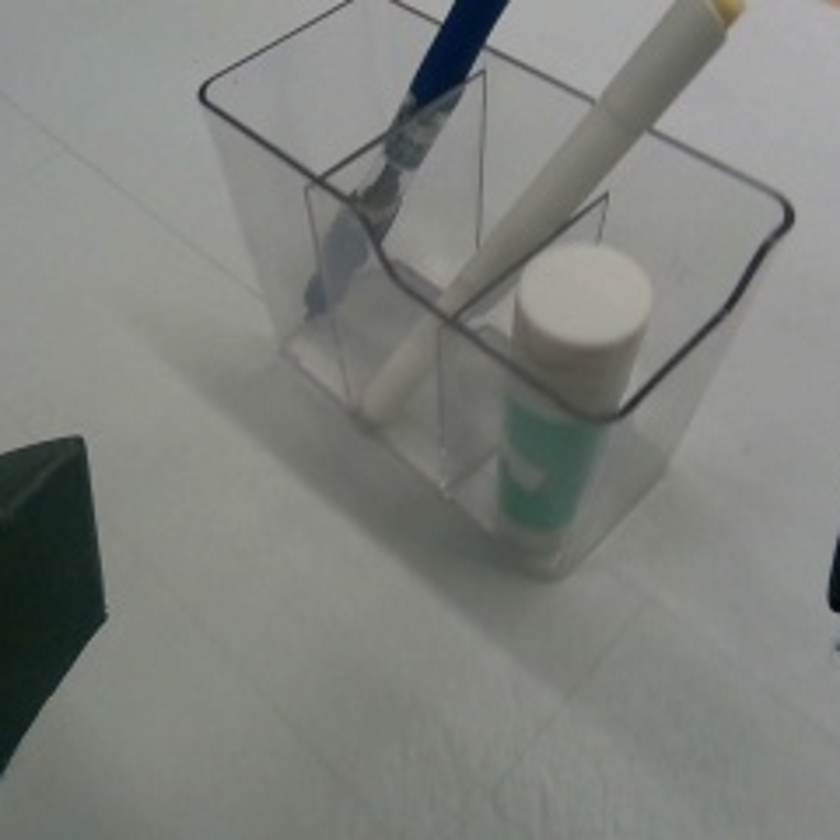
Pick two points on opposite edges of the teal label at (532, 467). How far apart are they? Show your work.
Real size: about 2.2 cm
Endpoints: (501, 457), (587, 485)
Size in the image = sqrt((587 - 501)^2 + (485 - 457)^2) = 90 px
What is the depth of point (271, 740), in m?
0.200
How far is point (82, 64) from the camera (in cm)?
37.2
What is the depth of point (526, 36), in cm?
36.2
